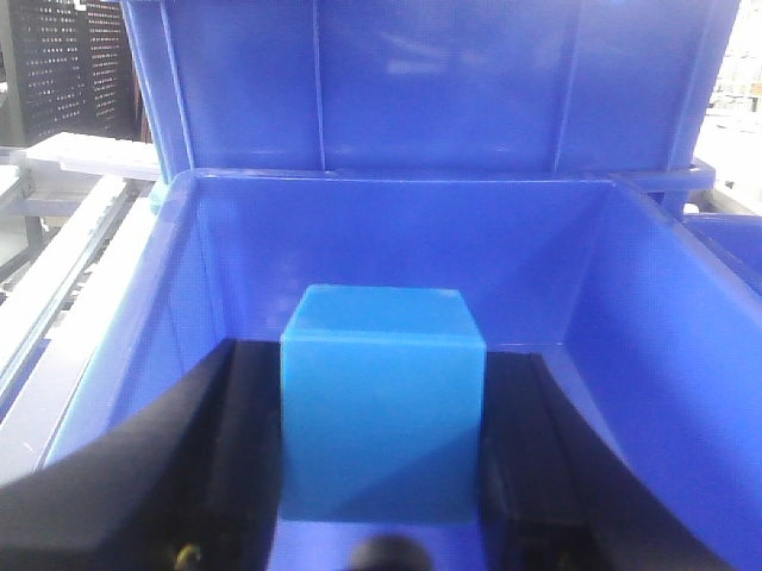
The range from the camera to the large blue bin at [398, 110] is 0.460 m.
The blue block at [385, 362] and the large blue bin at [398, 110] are 0.384 m apart.
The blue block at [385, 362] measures 0.034 m across.
